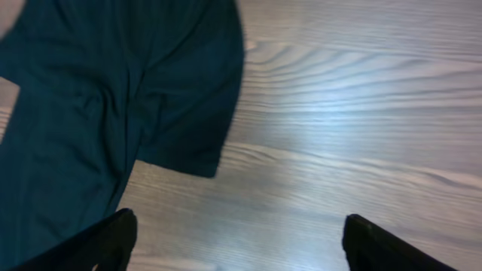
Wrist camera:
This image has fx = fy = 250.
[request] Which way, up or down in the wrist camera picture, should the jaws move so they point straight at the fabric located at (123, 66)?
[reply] Up
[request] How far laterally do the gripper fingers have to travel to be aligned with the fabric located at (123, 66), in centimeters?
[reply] Left 15.1 centimetres
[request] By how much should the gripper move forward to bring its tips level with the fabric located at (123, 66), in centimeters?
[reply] 24.4 centimetres
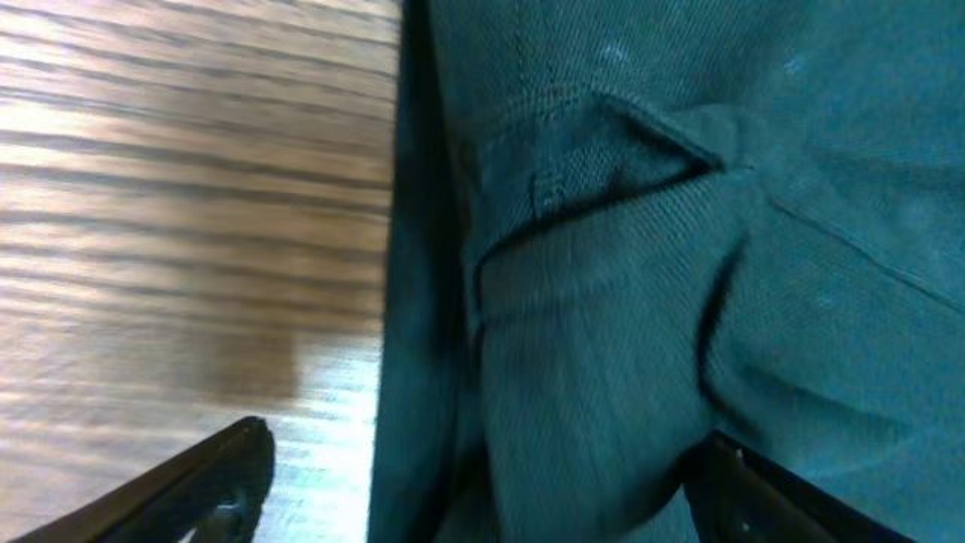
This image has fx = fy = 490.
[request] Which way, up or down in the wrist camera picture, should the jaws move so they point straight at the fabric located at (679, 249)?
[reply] Up
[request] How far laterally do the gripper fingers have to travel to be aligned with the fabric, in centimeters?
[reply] Right 3.9 centimetres
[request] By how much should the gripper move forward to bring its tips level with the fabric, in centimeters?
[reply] 1.8 centimetres
